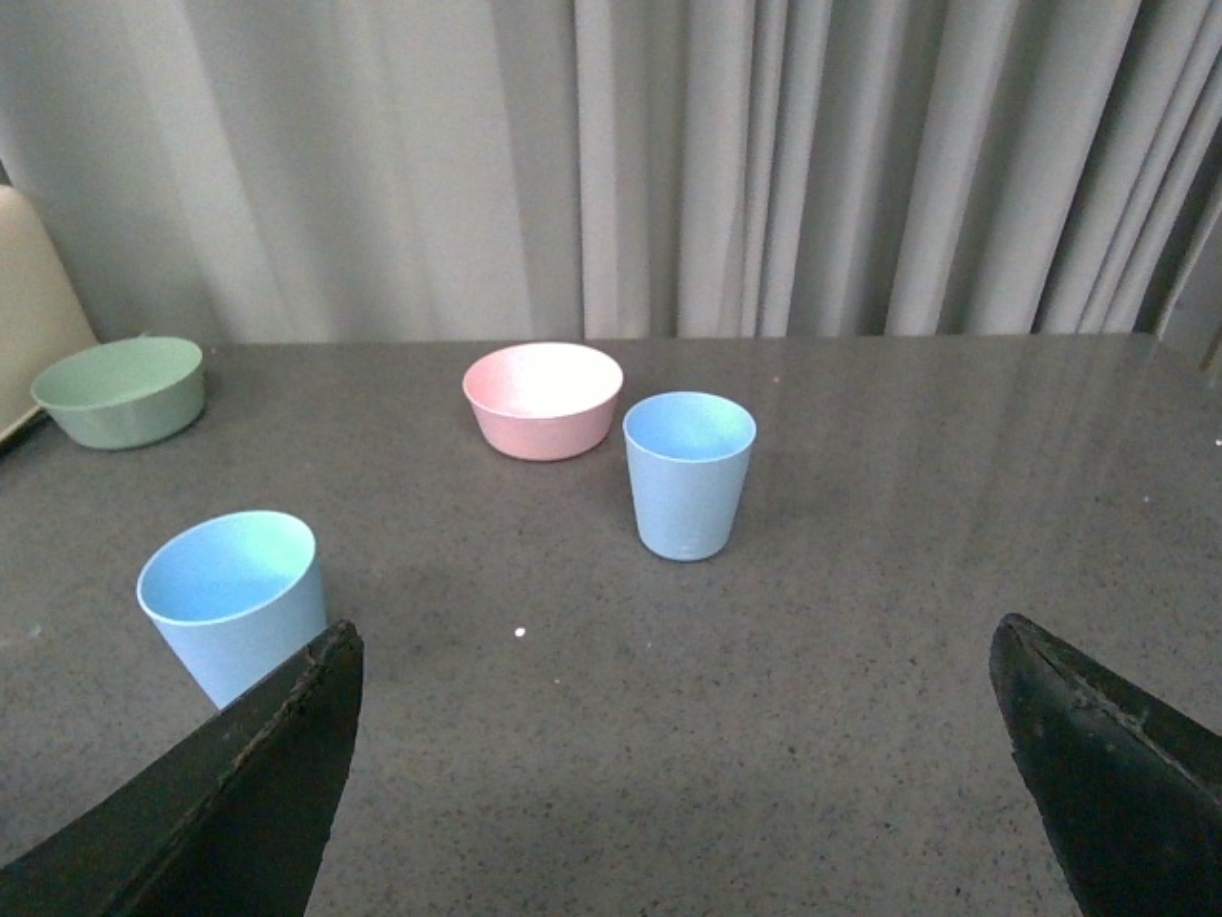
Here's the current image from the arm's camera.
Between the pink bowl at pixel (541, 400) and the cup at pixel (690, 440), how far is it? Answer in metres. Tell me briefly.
I'd say 0.186m.
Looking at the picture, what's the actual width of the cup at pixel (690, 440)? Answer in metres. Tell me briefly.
0.064m
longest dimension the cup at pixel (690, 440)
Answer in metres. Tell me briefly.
Around 0.105m, longest side.
